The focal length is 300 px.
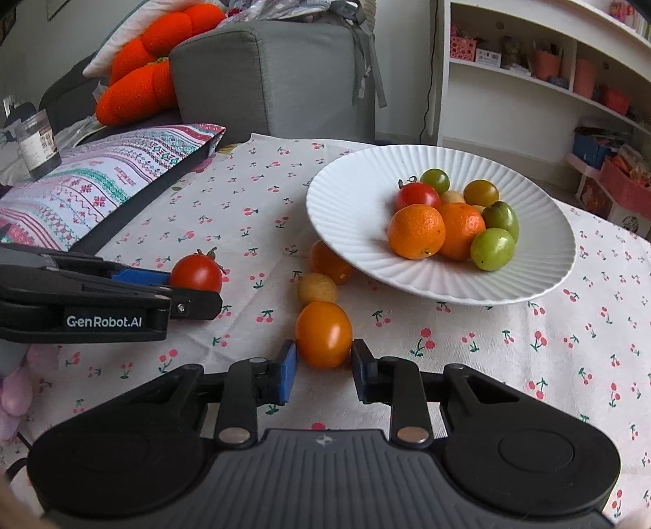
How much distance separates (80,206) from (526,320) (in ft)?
1.402

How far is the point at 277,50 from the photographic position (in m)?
0.354

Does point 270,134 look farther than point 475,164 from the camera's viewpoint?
Yes

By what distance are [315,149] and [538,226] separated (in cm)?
28.8

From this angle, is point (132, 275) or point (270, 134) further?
point (270, 134)

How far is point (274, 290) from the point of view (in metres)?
0.212

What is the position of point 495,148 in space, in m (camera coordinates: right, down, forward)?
(0.735, -0.548, 1.052)

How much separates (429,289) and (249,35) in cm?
40.5

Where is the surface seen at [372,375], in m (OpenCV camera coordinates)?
(0.017, 0.034, 0.100)

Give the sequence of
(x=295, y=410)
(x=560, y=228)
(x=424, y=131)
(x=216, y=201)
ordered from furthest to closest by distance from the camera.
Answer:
(x=424, y=131) > (x=216, y=201) > (x=560, y=228) > (x=295, y=410)

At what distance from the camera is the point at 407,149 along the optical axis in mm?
282

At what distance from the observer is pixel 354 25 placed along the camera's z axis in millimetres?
572

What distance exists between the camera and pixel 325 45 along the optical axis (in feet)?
1.587

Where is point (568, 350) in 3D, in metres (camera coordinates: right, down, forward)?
(0.169, 0.051, 0.153)

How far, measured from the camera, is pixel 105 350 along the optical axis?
0.586 ft

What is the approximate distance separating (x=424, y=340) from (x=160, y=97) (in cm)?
61.4

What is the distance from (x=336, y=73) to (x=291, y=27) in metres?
0.227

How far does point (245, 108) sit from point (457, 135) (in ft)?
3.420

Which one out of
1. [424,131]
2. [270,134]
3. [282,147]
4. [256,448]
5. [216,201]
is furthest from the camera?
[424,131]

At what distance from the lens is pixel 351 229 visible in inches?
8.21

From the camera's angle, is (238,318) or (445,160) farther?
(445,160)

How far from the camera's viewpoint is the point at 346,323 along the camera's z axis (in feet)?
0.509

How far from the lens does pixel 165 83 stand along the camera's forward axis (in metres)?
0.429
